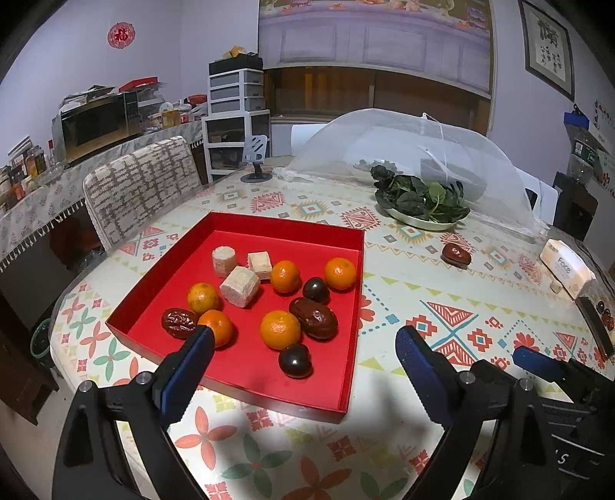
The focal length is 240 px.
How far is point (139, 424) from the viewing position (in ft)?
0.14

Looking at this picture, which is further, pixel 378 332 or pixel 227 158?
pixel 227 158

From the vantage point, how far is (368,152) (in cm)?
54.2

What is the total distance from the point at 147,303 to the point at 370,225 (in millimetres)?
353

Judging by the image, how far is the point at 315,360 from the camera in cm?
19.4

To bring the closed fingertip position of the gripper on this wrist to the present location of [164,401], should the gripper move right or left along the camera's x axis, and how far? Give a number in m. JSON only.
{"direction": "left", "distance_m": 0.047}

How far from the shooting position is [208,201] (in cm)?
46.1

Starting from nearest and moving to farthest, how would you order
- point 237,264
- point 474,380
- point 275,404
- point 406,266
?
point 474,380, point 275,404, point 237,264, point 406,266

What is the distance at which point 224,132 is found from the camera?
4.420 ft

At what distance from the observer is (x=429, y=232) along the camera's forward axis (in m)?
0.38

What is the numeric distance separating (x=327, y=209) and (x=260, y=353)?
305 millimetres

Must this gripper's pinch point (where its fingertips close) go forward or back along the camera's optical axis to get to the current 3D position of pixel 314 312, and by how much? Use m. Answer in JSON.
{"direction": "forward", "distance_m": 0.073}

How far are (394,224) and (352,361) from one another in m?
0.30

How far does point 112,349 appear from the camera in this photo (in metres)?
0.18

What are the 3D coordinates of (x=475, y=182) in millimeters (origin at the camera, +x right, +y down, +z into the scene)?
(429, -199, 461)

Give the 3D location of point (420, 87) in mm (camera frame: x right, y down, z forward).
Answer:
(724, -1098, 1061)

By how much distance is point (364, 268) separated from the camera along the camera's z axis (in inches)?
11.78

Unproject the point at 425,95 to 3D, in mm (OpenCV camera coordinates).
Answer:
(761, -1051, 1081)

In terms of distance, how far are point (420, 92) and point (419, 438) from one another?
166.5 cm

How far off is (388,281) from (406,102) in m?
1.47

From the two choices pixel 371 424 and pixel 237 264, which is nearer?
pixel 371 424

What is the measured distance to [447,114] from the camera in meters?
1.10

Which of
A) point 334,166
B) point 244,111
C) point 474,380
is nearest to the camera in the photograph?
point 474,380

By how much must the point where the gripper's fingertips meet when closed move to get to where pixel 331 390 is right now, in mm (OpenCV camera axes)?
(22, 70, 41)

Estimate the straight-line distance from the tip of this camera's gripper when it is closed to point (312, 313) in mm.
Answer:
74

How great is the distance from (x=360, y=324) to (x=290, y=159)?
632mm

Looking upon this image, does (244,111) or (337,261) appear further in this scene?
(244,111)
